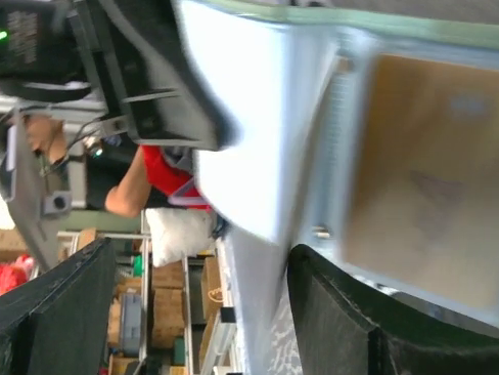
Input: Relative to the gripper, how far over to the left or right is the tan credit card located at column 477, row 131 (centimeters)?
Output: right by 7.7
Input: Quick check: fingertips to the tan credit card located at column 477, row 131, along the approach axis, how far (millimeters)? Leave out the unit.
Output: 10
